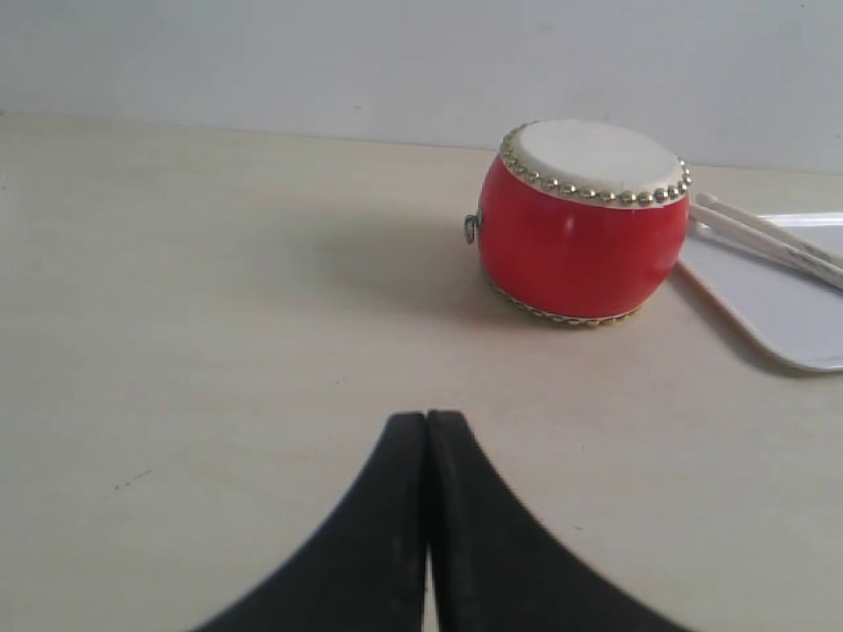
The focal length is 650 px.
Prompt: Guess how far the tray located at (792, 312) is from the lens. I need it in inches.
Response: 18.6 in

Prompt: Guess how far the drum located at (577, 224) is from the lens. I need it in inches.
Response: 15.1 in

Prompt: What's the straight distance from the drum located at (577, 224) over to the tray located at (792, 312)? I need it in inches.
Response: 8.1 in

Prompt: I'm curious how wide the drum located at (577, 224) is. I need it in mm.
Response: 132 mm

